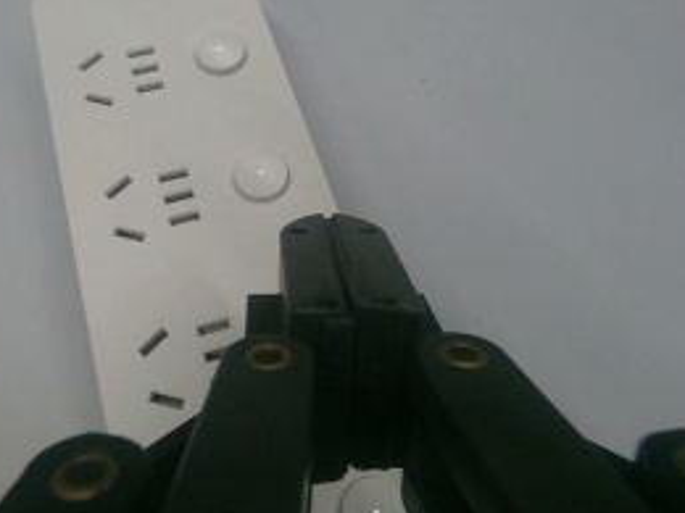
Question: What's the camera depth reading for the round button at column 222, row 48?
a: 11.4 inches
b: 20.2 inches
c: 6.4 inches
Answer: c

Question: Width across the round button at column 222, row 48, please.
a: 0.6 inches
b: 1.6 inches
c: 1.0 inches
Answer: a

